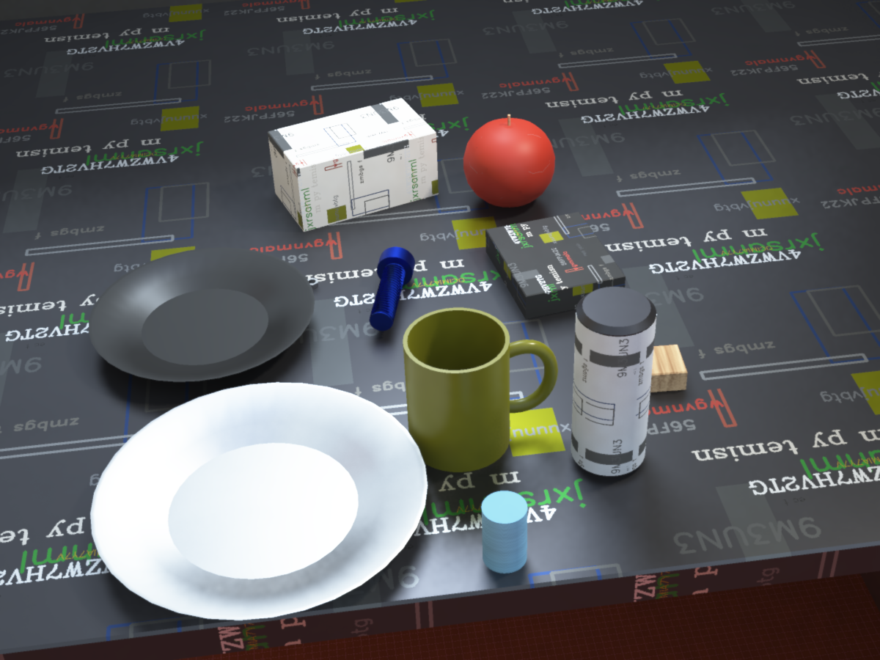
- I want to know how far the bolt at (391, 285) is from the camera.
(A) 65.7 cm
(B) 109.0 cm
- B
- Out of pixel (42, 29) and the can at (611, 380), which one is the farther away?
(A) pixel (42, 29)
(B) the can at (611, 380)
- A
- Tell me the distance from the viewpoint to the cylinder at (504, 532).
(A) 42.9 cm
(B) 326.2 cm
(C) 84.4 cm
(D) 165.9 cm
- C
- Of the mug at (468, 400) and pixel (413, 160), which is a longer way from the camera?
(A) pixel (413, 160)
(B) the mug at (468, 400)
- A
